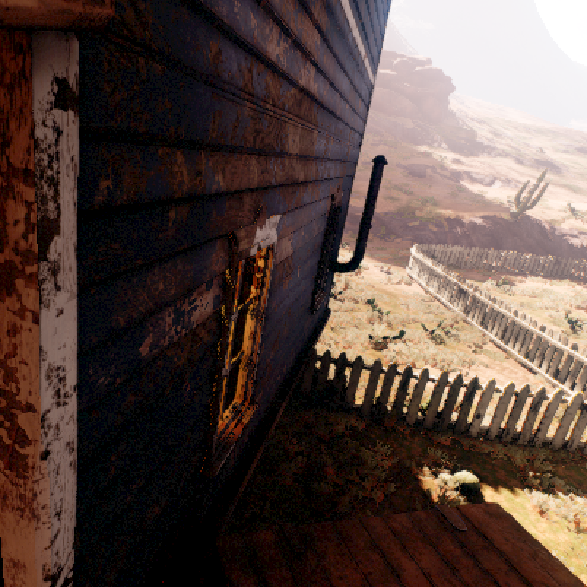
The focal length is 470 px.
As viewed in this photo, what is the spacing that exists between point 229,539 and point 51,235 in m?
2.12

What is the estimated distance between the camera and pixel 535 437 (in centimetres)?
776

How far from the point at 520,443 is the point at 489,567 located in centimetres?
563

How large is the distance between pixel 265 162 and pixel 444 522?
255cm

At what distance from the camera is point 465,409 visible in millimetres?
7605

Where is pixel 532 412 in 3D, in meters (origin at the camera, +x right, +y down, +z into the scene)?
(3.61, 1.87, 7.64)

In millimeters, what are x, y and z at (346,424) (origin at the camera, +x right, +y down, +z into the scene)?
(781, 2040, 7256)

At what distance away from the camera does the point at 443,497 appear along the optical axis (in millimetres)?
5715

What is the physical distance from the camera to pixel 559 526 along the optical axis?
20.4 feet

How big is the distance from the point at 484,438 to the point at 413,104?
153ft

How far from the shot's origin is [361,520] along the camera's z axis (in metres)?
2.91

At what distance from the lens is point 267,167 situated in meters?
3.01

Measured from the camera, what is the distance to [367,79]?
7239 millimetres

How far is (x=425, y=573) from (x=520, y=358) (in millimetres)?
9771

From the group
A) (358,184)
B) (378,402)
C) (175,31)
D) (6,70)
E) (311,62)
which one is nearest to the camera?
(6,70)

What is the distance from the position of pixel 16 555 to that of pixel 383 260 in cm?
2034

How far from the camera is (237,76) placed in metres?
2.21

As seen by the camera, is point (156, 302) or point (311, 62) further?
point (311, 62)

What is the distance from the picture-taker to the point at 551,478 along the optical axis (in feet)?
23.5

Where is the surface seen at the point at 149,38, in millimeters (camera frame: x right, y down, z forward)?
(-445, -769, 1432)

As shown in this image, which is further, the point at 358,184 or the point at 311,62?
the point at 358,184

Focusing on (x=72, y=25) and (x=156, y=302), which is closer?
(x=72, y=25)

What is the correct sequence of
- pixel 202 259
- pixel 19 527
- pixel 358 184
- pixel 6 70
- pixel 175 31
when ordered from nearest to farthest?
pixel 6 70, pixel 19 527, pixel 175 31, pixel 202 259, pixel 358 184
